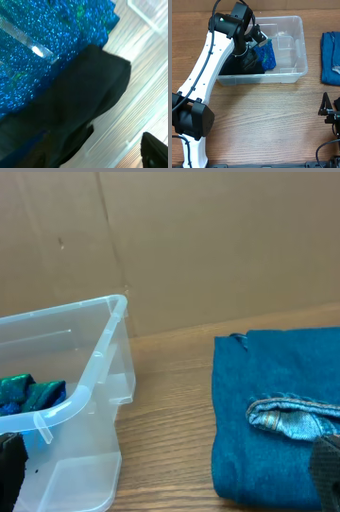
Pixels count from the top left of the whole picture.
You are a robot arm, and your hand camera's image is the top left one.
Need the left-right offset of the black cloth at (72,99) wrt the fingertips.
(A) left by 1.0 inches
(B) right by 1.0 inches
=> A
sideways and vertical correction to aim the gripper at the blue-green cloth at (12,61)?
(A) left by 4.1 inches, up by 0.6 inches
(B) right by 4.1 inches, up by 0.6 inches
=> A
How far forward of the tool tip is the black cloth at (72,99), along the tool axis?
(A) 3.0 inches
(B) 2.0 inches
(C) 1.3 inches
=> A
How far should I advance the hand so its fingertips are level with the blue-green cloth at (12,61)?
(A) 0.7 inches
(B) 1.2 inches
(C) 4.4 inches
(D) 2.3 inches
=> C
